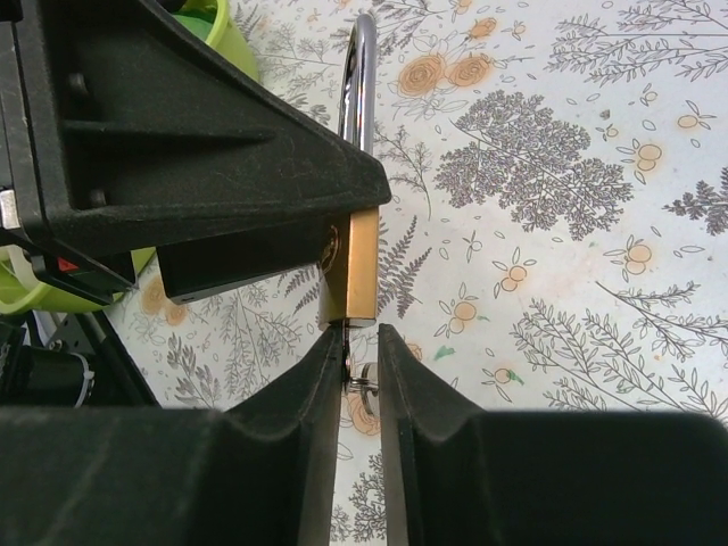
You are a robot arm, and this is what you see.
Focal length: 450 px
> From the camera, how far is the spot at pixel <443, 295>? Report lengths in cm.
27.2 cm
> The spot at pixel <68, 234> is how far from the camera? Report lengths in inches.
3.6 in
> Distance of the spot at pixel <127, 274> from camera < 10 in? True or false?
true
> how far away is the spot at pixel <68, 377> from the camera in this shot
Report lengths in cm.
38.4 cm
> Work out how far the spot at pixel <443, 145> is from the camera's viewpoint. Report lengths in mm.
313 mm
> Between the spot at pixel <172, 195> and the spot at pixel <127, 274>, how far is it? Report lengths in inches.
1.8 in
